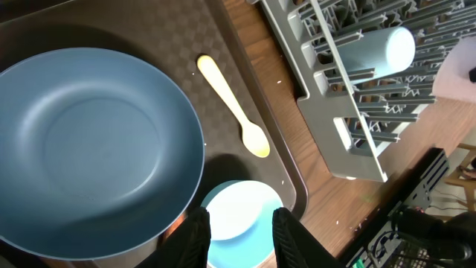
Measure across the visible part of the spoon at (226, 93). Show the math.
True span ≈ 16.4 cm
Edges: (204, 55), (264, 156)
Apparent span = √((264 − 204)² + (156 − 55)²) = 117 px
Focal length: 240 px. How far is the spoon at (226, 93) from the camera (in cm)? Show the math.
Distance = focal length × true span / apparent span = 240 × 16.4 / 117 = 33.6 cm
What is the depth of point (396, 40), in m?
0.30
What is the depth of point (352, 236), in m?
0.46
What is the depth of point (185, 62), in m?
0.30
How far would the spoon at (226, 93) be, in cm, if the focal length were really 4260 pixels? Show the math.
Distance = focal length × true span / apparent span = 4260 × 16.4 / 117 = 597.1 cm
